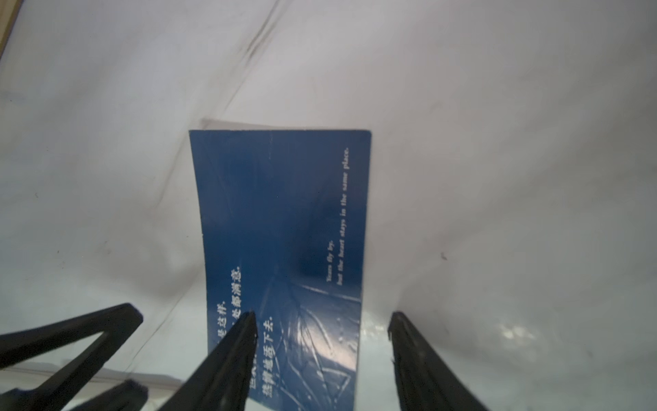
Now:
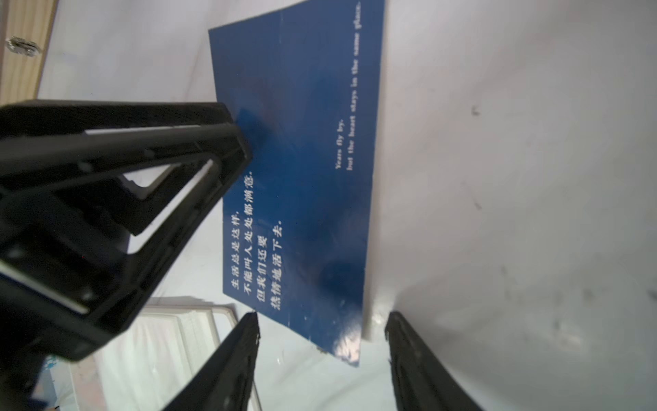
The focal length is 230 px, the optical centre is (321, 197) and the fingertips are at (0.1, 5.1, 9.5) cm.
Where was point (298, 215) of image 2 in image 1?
[290, 315]
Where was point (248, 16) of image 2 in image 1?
[236, 128]
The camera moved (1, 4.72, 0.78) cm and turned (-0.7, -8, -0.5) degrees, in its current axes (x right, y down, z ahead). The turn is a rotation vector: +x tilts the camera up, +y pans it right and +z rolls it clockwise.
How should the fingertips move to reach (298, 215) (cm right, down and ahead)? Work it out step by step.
In image 1: (290, 315)
Lens distortion: small
Corrected for the turn = (290, 315) rotated by (0.7, 8, 0.5) degrees = (321, 310)
Disparity in y = 310 − 215 = 95 px
Pixels from centre = 310 − 197 = 113 px
Depth = (focal length × move down − pixels from centre × move ahead) / disparity = (230 × 4.72 − 113 × 0.78) / 95 = (1085.6 − 88.14) / 95 = 997.46 / 95 = 10.5 cm
Right of the camera = (x − centre x) × depth / focal length = (298 − 321) × 10.5 / 230 = -1.1 cm
Down from the camera = (y − centre y) × depth / focal length = (215 − 197) × 10.5 / 230 = 0.8 cm
Offset = (right, down, depth) − fingertips = (-1.1, 0.8, 10.5) − (0.1, 5.1, 9.5) = (-1.2, -4.3, 1.0) cm
Between the fingers? no
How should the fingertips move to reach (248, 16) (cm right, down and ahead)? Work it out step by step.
In image 1: (236, 128)
Lens distortion: small
Corrected for the turn = (236, 128) rotated by (0.7, 8, 0.5) degrees = (271, 127)
Disparity in y = 127 − 16 = 111 px
Pixels from centre = 127 − 197 = -70 px
Depth = (focal length × move down − pixels from centre × move ahead) / disparity = (230 × 4.72 − (-70) × 0.78) / 111 = (1085.6 − (-54.6)) / 111 = 1140.2 / 111 = 10.3 cm
Right of the camera ≈ -3.3 cm
Down from the camera ≈ -7.6 cm
Offset = (right, down, depth) − fingertips = (-3.3, -7.6, 10.3) − (0.1, 5.1, 9.5) = (-3.4, -12.7, 0.8) cm
Between the fingers? no
